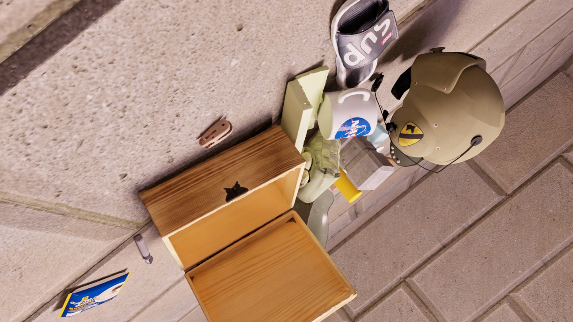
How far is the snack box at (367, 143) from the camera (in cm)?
118.2
